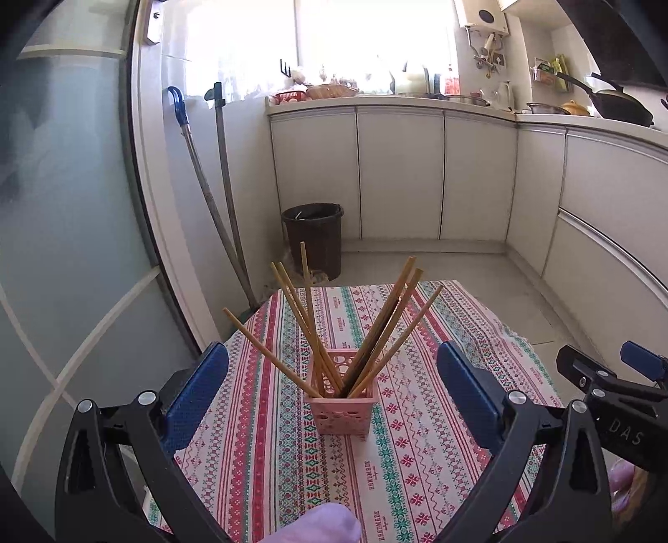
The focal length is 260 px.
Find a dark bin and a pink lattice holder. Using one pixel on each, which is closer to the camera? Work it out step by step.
Dark bin: pixel (314, 225), depth ≈ 97.4 cm
Pink lattice holder: pixel (335, 415), depth ≈ 26.1 cm
Depths: 26.1 < 97.4
Closer to the camera: pink lattice holder
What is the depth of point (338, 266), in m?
1.140
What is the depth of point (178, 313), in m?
0.395
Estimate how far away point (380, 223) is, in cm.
124.1
